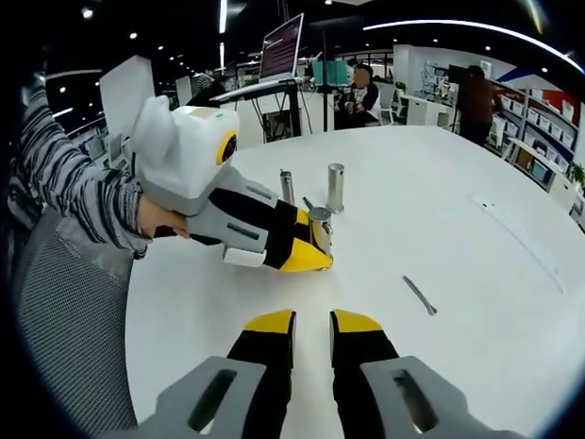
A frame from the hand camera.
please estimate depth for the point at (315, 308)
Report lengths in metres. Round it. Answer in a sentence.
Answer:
Judging by eye, the point at (315, 308) is 0.16 m from the camera.
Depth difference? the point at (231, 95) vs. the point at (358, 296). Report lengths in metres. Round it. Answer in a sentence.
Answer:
Relative to the camera, the point at (231, 95) is deeper than the point at (358, 296) by 0.29 m.
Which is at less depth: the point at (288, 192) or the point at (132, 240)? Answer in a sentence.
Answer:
Of the point at (288, 192) and the point at (132, 240), the lower depth value goes to the point at (132, 240).
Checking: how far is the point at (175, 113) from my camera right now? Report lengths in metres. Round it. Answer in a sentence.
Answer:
Relative to the camera, the point at (175, 113) sits at a depth of 0.10 m.
